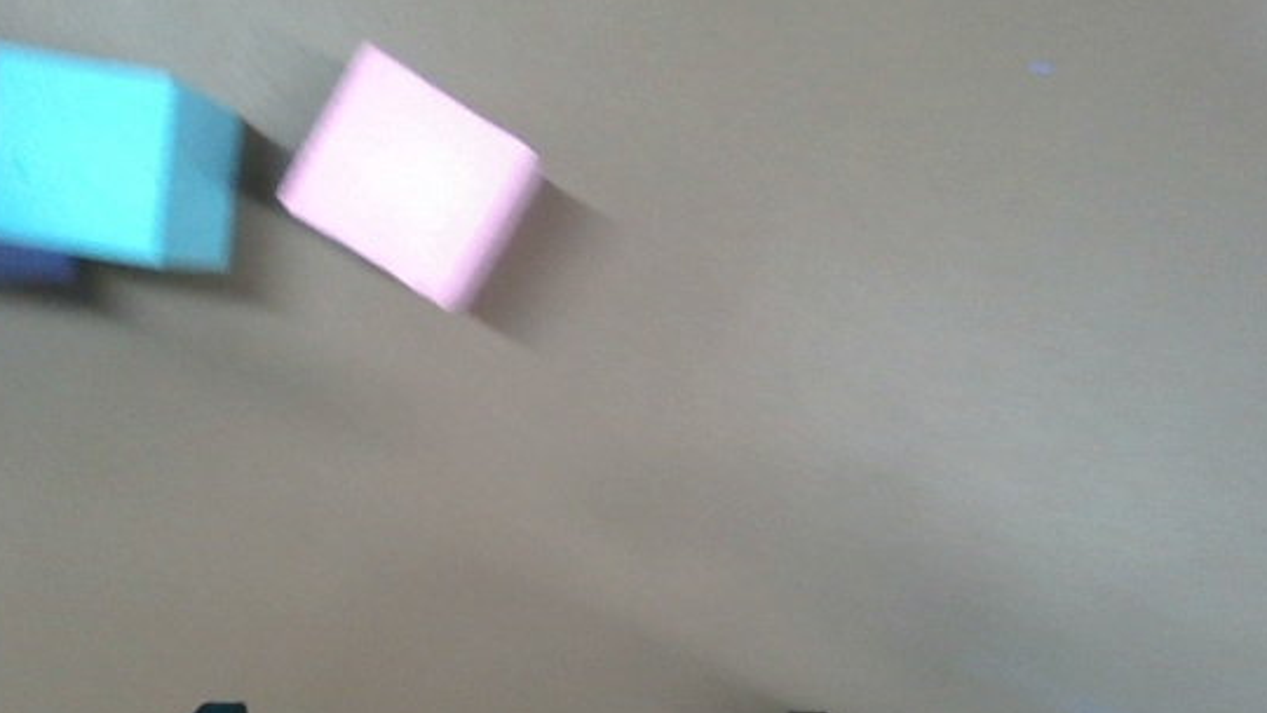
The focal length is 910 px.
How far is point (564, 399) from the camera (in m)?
0.369
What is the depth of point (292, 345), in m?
0.363
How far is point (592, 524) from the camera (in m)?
0.376
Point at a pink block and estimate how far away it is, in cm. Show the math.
Location: (407, 177)
Edge pixels: (364, 257), (460, 104)
Apparent span = √((460 - 364)² + (257 - 104)²) = 181 px
Physical span ≈ 5.9 cm
Distance = focal length · physical span / apparent span = 910 · 5.9 / 181 = 29.7 cm
